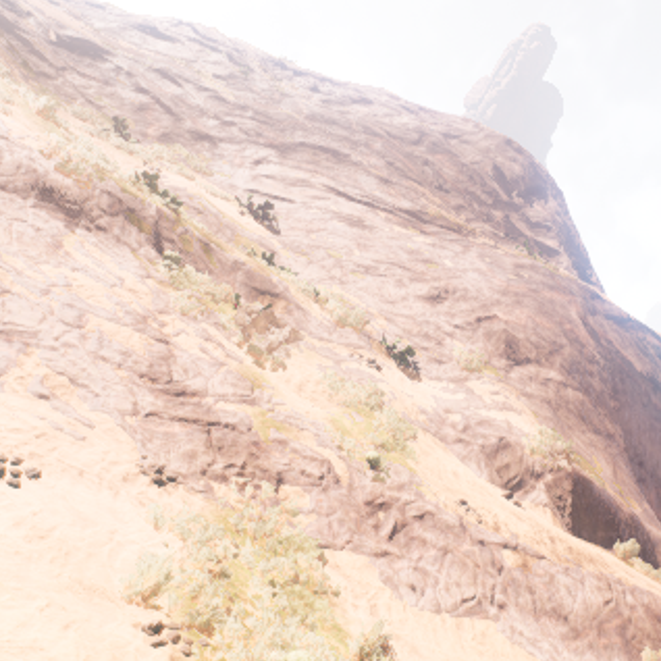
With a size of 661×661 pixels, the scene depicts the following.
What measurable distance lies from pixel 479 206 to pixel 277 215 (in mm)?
16069

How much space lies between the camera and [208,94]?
26.7 m

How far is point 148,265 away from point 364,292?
6.83 metres

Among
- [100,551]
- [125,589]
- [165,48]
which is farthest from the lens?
[165,48]

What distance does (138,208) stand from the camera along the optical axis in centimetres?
1293

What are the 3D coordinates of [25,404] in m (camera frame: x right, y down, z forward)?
(-3.26, 0.77, 8.17)

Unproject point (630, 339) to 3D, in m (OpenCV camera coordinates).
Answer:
(11.25, 0.35, 23.38)

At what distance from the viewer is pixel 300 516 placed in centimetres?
895

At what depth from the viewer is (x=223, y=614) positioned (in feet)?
20.8

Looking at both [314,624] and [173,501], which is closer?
[314,624]

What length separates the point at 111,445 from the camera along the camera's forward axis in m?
8.28

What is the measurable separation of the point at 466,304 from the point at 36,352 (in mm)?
12717

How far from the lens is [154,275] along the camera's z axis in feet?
38.9

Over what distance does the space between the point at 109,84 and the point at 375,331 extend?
1393 centimetres

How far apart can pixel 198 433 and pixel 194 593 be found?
3.11 m

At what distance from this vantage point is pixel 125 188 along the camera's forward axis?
42.6ft

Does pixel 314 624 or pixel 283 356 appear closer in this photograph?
pixel 314 624

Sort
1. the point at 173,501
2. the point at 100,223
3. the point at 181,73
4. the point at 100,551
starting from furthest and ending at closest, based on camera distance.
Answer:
1. the point at 181,73
2. the point at 100,223
3. the point at 173,501
4. the point at 100,551

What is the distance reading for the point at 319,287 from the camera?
1651 centimetres

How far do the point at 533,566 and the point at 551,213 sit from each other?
31923mm

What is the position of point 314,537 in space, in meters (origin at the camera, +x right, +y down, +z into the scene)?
(-0.11, 2.58, 8.81)

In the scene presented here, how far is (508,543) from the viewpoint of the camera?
1029 centimetres
